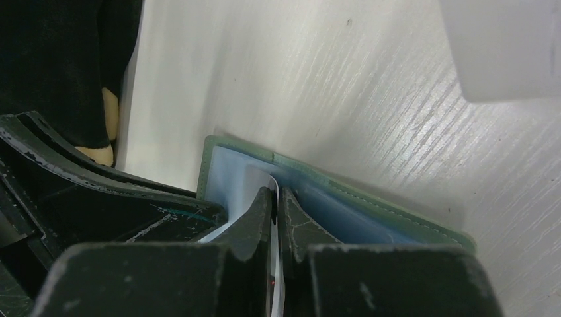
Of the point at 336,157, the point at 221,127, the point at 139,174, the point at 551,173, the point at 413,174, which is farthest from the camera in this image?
the point at 139,174

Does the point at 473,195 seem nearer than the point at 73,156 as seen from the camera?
Yes

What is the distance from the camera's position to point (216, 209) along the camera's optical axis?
0.593 feet

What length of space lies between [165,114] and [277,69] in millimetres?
141

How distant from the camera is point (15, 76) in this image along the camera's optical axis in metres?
0.243

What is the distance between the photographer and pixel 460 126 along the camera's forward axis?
0.309 ft

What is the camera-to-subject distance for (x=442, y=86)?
97 mm

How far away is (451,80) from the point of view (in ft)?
0.310

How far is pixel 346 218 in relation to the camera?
0.422 feet

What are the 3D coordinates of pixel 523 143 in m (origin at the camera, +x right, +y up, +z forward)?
(0.072, 0.005, 0.084)

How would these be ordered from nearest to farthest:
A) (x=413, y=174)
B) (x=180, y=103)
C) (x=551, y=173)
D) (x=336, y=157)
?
1. (x=551, y=173)
2. (x=413, y=174)
3. (x=336, y=157)
4. (x=180, y=103)

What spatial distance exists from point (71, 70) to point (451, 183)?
0.316 m

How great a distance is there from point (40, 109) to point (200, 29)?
0.620ft

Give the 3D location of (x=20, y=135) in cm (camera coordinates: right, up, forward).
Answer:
(-10.8, 1.0, 11.9)

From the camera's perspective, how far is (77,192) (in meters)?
0.131

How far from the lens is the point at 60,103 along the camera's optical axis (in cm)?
27.4

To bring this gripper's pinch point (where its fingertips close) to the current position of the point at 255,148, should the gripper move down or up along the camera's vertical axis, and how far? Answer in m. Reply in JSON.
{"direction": "up", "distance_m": 0.023}

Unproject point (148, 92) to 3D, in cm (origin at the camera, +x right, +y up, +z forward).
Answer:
(-12.4, 6.4, 27.0)

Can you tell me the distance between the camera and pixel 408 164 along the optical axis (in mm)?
108

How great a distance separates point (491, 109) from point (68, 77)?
0.324m

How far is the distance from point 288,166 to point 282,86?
4.2 cm

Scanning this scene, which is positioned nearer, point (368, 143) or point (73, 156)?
point (368, 143)

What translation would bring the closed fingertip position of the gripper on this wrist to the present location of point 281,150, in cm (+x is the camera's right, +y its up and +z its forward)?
(0.3, 2.2, 0.5)

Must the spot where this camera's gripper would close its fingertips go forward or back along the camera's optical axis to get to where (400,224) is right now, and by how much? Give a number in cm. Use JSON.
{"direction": "back", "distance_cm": 3.7}

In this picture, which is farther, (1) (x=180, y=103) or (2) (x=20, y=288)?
(1) (x=180, y=103)

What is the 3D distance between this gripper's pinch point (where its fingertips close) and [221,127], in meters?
0.068
